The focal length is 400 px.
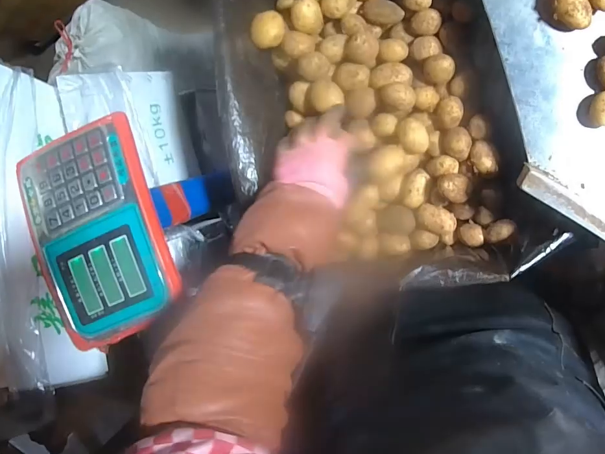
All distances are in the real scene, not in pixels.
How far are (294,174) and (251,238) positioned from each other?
116mm

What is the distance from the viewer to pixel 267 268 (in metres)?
0.384

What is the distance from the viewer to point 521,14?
0.372 m

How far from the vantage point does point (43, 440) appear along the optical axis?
2.829 ft

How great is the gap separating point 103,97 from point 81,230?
9.61 inches

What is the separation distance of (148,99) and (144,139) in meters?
0.083

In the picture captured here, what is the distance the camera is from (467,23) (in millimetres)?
466

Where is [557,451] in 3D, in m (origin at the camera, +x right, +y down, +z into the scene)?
(0.143, 0.130, 0.168)

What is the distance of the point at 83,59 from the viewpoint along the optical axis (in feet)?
2.550

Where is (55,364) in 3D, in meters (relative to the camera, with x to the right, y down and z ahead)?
(-0.309, 0.155, 0.396)

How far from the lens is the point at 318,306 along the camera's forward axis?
15.35 inches

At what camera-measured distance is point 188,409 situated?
0.256 meters

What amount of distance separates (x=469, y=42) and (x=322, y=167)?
0.902 feet

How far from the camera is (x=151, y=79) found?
0.665 metres

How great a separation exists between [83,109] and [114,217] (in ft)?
0.696

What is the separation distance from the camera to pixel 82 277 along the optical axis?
41.3 centimetres

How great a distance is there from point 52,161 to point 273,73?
33.0cm

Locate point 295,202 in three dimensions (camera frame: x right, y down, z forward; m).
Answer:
(-0.007, -0.025, 0.412)
